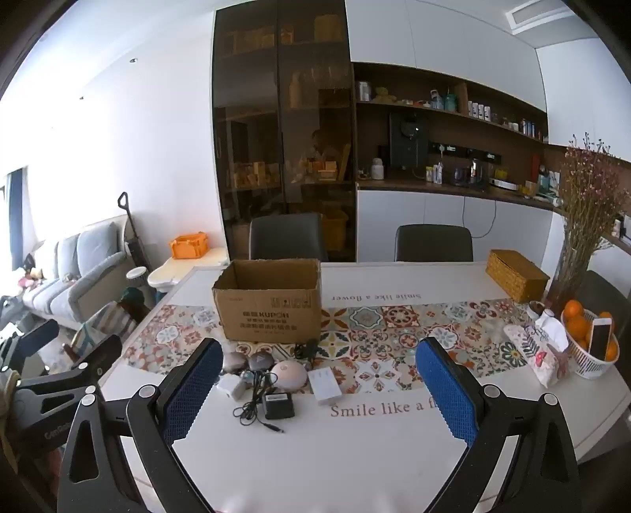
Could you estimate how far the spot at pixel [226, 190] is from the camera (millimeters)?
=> 1403 millimeters.
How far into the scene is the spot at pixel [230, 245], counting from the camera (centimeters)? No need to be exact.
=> 156 centimeters.
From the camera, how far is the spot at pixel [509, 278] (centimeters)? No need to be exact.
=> 66 centimeters.
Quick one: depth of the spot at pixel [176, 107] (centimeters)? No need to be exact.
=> 139 centimeters.
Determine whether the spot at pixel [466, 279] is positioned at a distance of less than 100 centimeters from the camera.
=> Yes.
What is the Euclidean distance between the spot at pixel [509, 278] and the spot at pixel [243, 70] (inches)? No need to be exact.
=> 66 inches.
